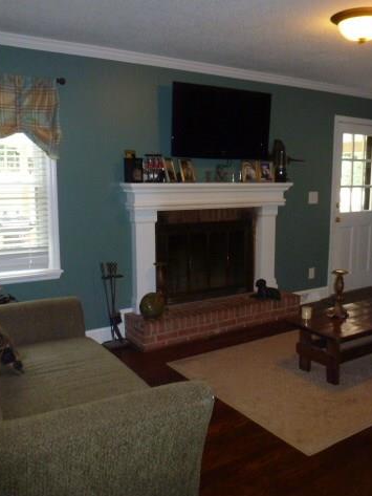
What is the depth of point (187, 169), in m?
4.054
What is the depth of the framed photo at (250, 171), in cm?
444.0
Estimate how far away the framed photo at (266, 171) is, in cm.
455.5
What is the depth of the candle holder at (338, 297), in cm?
352.2
